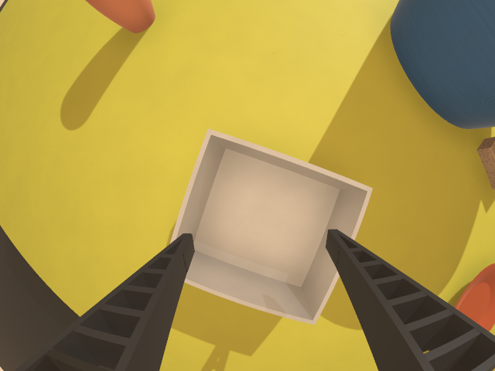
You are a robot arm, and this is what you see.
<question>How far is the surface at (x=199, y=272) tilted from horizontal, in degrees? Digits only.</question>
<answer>90</answer>
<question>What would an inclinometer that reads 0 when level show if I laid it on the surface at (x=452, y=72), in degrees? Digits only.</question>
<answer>86</answer>
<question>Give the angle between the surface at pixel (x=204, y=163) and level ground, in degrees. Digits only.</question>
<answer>89</answer>
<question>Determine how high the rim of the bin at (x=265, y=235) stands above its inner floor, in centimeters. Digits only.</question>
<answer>7</answer>
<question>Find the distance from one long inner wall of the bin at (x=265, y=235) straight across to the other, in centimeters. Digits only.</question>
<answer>11</answer>
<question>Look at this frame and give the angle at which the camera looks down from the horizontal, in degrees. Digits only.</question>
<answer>86</answer>
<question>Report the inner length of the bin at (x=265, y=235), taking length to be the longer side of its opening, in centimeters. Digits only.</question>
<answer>12</answer>
